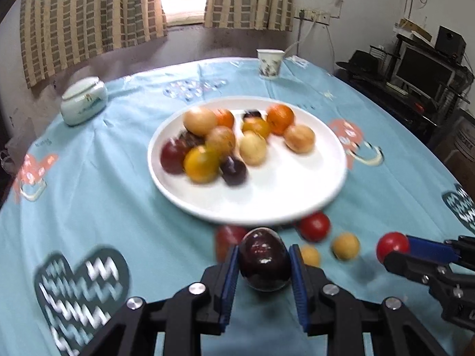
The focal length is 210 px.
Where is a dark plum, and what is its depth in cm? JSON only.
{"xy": [264, 263], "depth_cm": 10.3}
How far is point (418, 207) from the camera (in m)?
0.25
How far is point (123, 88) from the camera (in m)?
0.45
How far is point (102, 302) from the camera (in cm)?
13.6
